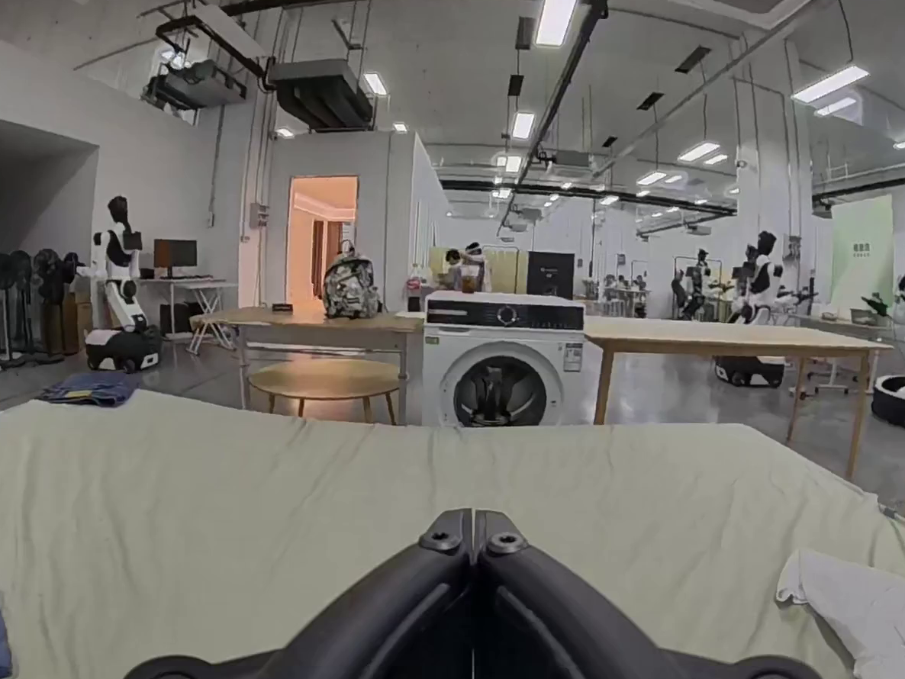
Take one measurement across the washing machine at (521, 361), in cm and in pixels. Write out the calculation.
Real size ~ 58.6 cm
Opposite edges: (423, 358), (582, 363)
Size in the image = sqrt((582 - 423)**2 + (363 - 358)**2) = 159 px
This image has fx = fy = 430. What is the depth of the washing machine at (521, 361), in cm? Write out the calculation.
Depth = focal length * real size / size in the image = 430 * 58.6 / 159 = 158.5 cm
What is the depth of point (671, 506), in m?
0.648
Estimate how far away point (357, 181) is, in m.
6.329
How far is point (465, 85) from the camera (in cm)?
814.4
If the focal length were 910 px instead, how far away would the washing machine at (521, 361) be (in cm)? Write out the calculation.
Depth = focal length * real size / size in the image = 910 * 58.6 / 159 = 335.4 cm
